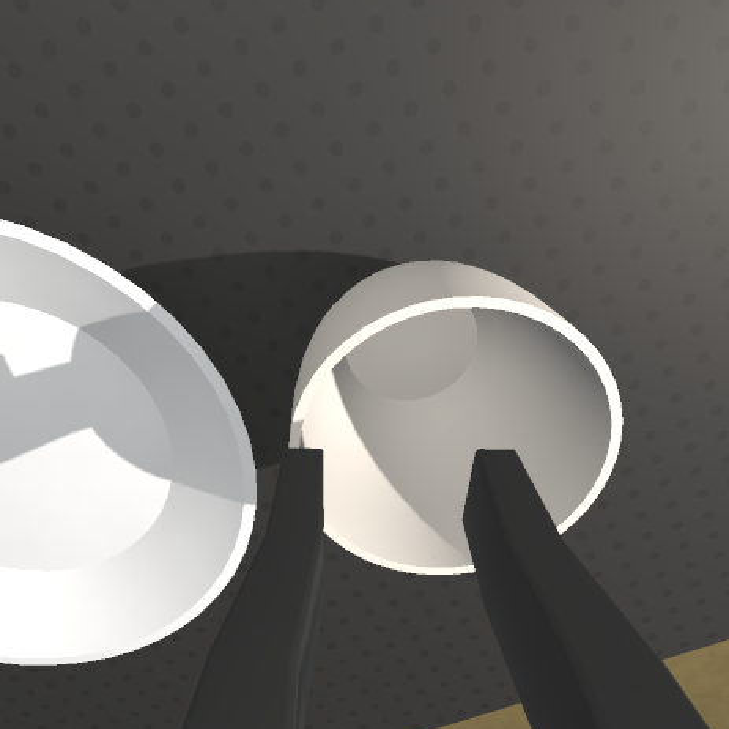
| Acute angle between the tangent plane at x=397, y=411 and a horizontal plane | 61 degrees |
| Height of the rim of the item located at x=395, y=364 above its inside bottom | 74 millimetres |
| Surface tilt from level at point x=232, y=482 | 33 degrees |
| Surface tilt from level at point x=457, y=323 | 0 degrees |
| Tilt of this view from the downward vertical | 27 degrees |
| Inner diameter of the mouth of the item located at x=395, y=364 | 84 millimetres |
